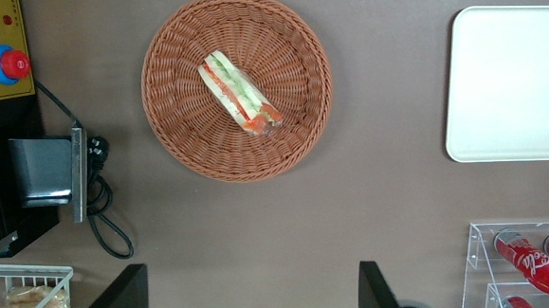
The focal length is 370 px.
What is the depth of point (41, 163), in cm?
57.4
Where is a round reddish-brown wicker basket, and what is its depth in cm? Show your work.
Location: (268, 42)
Edges: (142, 86), (331, 86)
Span in the image = 331 − 142 = 189 px
True span ≈ 29.0 cm
Depth = focal length × true span ÷ span in the image = 370 × 29.0 ÷ 189 = 56.8 cm
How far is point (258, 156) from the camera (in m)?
0.616
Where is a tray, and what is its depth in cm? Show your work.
Location: (513, 110)
Edges: (526, 7), (526, 159)
Span in the image = 159 − 7 = 152 px
True span ≈ 26.5 cm
Depth = focal length × true span ÷ span in the image = 370 × 26.5 ÷ 152 = 64.5 cm
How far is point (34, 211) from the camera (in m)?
0.601
